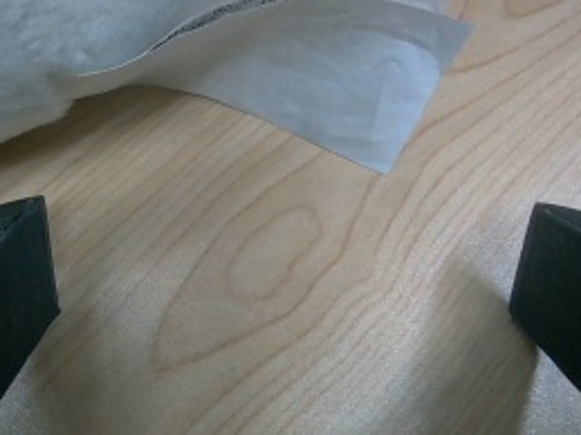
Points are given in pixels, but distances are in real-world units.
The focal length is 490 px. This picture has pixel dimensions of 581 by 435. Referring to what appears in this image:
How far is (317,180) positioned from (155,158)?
37mm

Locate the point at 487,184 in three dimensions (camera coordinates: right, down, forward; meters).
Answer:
(0.044, -0.007, 0.115)

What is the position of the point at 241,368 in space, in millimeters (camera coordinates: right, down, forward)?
(-10, 29, 93)

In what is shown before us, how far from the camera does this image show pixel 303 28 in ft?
0.325

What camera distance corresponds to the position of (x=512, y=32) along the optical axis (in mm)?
134

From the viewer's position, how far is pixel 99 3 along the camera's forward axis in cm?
7.1

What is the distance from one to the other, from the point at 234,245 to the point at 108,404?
0.039 meters

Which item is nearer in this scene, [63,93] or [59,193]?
[63,93]

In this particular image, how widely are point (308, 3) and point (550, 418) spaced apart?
0.297 ft

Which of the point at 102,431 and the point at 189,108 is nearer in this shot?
the point at 102,431

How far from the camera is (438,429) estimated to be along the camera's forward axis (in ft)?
0.307

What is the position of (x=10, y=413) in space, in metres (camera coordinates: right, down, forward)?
(-0.052, 0.036, 0.085)

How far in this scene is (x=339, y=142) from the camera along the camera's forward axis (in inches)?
4.44

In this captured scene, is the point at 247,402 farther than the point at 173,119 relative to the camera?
No

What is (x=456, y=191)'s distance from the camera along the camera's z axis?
11.4cm

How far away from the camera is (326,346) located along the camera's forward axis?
9.7 centimetres

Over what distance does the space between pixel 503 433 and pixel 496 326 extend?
2.0 centimetres

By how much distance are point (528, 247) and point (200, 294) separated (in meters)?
0.060

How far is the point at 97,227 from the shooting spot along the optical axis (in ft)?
0.331

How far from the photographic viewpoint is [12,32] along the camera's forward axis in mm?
66

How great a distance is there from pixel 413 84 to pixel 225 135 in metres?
0.043
